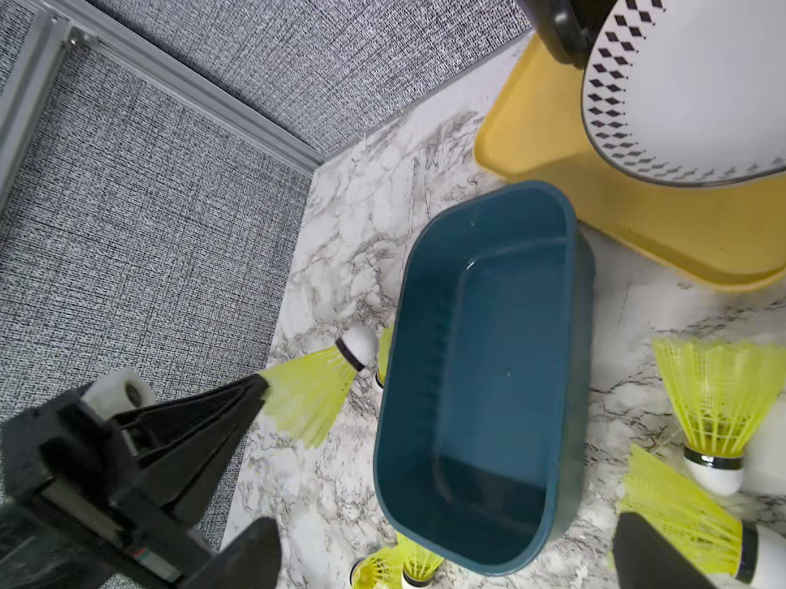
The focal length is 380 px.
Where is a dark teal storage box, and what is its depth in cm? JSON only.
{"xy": [482, 419], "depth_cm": 32.9}
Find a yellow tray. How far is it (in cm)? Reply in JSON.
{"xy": [738, 235], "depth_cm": 23.2}
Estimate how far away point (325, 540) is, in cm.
44.7
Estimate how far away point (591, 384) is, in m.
0.274
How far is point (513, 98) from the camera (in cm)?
40.3
